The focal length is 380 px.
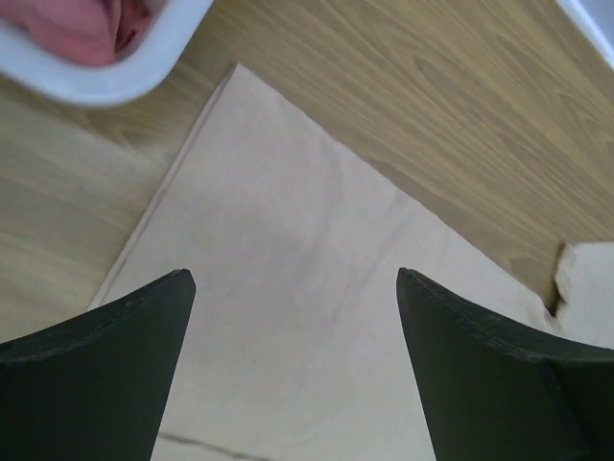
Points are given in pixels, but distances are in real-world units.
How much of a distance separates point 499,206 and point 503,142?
0.061m

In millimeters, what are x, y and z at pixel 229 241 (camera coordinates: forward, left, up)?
(277, 59, -4)

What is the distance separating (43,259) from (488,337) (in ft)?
0.858

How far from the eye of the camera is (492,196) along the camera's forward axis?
1.175 feet

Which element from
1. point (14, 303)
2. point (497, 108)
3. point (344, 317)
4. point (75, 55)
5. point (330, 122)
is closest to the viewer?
point (75, 55)

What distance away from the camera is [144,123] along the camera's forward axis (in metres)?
0.248

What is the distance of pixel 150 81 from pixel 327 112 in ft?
0.532

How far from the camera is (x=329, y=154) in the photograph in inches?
11.64

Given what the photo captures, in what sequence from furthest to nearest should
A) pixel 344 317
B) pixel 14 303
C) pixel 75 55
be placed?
pixel 344 317 → pixel 14 303 → pixel 75 55

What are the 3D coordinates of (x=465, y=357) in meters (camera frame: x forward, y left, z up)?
(0.089, -0.037, -0.029)

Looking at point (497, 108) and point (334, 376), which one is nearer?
point (334, 376)

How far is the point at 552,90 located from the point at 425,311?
1.203 feet

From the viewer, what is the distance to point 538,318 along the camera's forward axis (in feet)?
1.313

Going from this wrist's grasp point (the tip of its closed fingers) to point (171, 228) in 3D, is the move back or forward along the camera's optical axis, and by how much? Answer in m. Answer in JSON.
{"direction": "forward", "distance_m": 0.112}

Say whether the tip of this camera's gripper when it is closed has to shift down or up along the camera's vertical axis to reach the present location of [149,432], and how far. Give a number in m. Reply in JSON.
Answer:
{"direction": "down", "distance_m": 0.042}

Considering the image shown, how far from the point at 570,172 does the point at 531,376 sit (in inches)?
16.38

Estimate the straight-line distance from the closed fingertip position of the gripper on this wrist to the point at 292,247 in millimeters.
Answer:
145

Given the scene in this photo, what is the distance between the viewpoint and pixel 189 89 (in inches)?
10.05

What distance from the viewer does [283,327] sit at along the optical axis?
0.983ft

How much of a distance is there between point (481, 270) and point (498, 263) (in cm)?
2.3

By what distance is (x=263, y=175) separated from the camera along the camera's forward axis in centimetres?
28.0

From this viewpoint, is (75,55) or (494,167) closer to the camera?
(75,55)

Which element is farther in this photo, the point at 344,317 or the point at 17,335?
the point at 344,317

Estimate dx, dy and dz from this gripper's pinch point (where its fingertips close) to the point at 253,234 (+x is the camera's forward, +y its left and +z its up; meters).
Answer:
(0.133, 0.036, 0.017)

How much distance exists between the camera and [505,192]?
0.363 meters

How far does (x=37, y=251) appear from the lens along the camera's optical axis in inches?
9.29

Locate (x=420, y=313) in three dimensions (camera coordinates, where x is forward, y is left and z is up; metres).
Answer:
(0.123, -0.036, -0.025)
